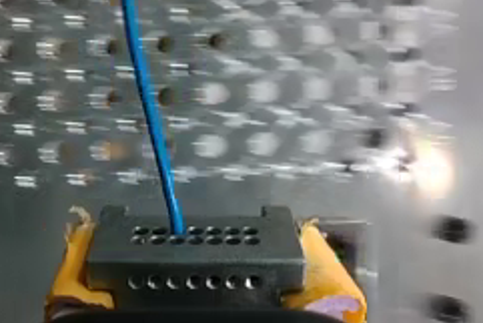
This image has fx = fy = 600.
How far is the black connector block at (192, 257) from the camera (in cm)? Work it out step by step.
Real size: about 4.2 cm
Opposite edges: (89, 257), (303, 257)
Size in the image = 303 - 89 = 214 px
Distance from the camera = focal length * real size / size in the image = 600 * 4.2 / 214 = 11.8 cm
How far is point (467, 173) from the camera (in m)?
0.222
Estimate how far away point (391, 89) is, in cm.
22.2
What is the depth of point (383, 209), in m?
0.225
